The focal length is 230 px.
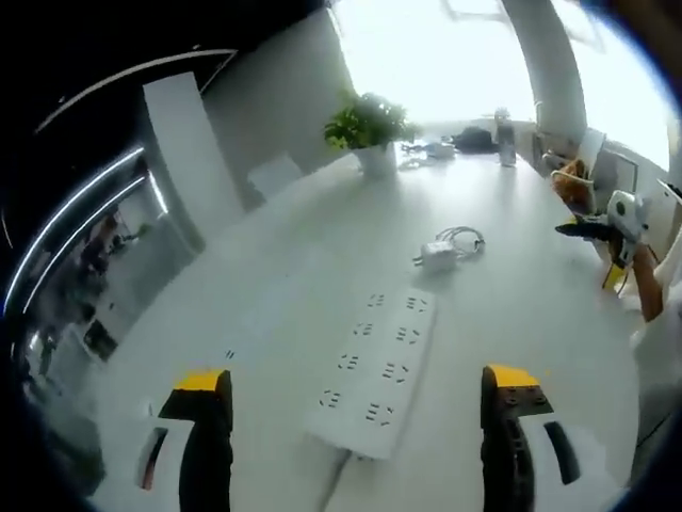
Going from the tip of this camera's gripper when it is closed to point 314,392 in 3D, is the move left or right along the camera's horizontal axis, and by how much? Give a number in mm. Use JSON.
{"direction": "left", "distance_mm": 36}

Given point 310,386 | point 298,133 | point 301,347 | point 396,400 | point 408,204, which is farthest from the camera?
point 298,133

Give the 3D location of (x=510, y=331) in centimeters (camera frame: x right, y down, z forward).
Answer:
(19.2, 7.9, 20.9)

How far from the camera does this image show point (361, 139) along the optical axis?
2.381 ft

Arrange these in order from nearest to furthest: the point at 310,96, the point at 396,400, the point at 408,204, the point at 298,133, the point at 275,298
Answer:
the point at 396,400 → the point at 275,298 → the point at 408,204 → the point at 310,96 → the point at 298,133

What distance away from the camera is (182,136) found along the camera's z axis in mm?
1988

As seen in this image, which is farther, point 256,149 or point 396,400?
point 256,149

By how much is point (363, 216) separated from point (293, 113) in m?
2.330

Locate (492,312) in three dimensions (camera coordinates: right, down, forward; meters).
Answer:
(0.181, 0.060, 0.239)

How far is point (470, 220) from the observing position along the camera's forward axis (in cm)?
40.5

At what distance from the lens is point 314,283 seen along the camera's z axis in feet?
1.259

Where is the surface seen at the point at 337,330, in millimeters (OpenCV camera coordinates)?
(-16, 88, 292)

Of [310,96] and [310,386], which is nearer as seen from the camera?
[310,386]

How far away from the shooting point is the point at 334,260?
42.0 centimetres

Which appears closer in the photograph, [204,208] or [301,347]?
[301,347]

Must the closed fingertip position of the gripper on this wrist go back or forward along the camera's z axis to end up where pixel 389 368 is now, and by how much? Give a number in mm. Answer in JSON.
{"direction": "forward", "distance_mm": 73}

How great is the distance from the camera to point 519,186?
1.553 ft

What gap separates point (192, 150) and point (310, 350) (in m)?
3.213

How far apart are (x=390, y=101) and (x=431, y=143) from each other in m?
0.324

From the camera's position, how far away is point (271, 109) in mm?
2139

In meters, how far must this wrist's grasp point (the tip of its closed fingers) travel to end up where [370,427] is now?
0.099

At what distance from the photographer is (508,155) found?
602 mm

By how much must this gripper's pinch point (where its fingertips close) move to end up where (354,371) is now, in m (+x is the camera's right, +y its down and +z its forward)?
(0.008, 0.053, 0.076)

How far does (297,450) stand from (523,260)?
401 millimetres

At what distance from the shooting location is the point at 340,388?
19.0 cm

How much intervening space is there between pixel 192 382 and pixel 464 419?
0.724ft

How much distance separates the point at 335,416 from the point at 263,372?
0.448ft
